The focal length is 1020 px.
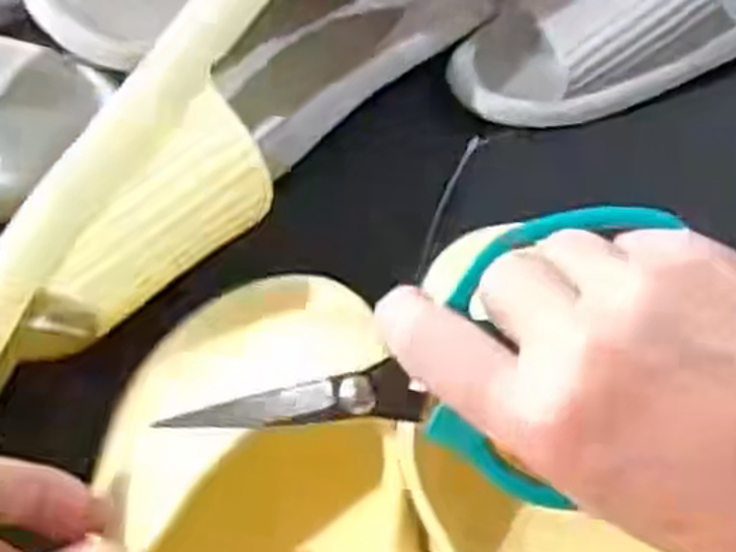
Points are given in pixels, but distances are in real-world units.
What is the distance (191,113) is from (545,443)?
0.223m

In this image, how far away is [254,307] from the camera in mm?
410

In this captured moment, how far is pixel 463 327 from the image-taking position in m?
0.263

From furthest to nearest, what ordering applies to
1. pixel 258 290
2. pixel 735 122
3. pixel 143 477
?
pixel 735 122 > pixel 258 290 > pixel 143 477

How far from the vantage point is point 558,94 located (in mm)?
520

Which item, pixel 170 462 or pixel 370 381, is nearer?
pixel 370 381

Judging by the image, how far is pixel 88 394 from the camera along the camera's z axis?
453mm

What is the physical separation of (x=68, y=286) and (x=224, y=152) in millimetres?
76

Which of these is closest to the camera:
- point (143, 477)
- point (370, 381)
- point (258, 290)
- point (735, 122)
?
point (370, 381)

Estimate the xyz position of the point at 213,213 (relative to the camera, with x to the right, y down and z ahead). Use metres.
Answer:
(-0.058, -0.025, 0.405)

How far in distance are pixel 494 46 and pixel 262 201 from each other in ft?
0.763

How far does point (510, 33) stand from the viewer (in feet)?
1.921

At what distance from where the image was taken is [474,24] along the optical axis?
1.859ft

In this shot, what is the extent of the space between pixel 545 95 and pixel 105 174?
238mm

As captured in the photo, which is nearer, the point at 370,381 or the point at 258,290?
the point at 370,381

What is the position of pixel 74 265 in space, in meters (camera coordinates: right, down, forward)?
(-0.099, -0.005, 0.373)

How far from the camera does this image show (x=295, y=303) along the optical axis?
415mm

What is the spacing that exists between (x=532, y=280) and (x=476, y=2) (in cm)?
33.5

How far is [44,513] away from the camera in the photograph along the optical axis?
332 millimetres

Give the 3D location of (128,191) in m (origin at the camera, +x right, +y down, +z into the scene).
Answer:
(-0.085, -0.031, 0.384)

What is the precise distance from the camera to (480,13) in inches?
22.31

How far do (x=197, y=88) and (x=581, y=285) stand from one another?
0.205 meters
